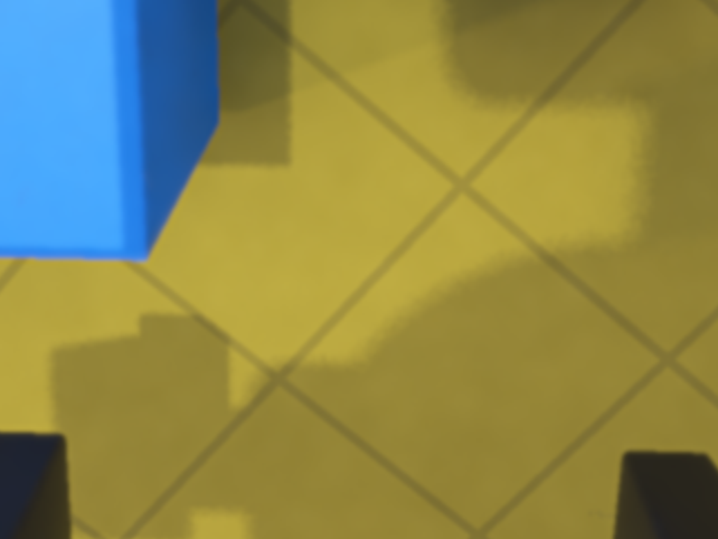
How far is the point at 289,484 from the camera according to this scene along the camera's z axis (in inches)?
5.83

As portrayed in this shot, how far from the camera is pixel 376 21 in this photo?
0.411ft

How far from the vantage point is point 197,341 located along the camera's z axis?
0.141m

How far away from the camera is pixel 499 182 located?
0.434 feet

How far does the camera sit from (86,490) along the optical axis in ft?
0.489

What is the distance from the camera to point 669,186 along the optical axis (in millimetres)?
132

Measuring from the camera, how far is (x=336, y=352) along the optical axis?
0.141m
